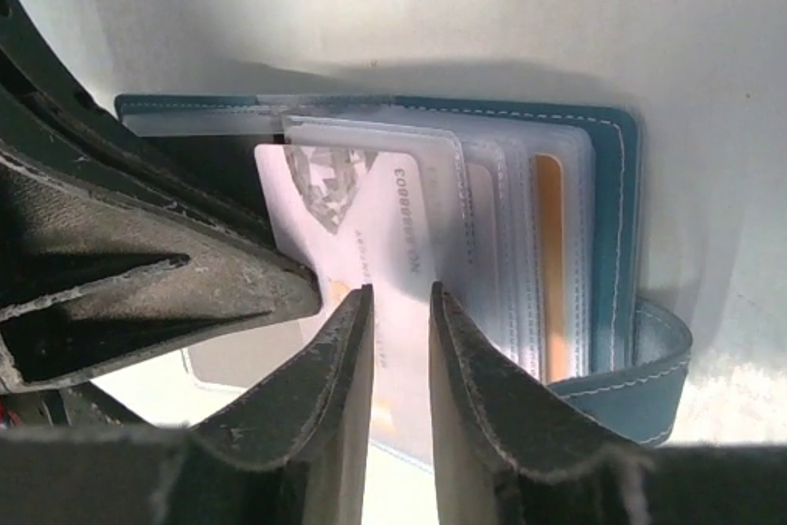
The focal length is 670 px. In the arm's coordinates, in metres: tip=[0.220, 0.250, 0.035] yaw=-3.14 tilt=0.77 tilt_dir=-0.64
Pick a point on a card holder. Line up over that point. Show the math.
Card holder: at (626, 392)
Where the gripper would land: (464, 259)
Gap right in the picture ~ 0.052 m
Gap up in the picture ~ 0.003 m
Picture right, in the arm's axes = (cos(yaw), sin(yaw)) = (cos(-3.14), sin(-3.14)) = (-1.000, -0.002)
Picture up, in the arm's axes = (-sin(yaw), cos(yaw)) = (0.002, -1.000)
Move = gap right * picture right + gap up * picture up = 0.052 * (-1.000, -0.002) + 0.003 * (0.002, -1.000) = (-0.052, -0.003) m
New position = tip + move = (0.220, 0.250) + (-0.052, -0.003) = (0.168, 0.247) m
Length of the move = sqrt((-0.052)**2 + (-0.003)**2) = 0.052 m
Already lined up (within 0.02 m)? 0.052 >= 0.02, so no
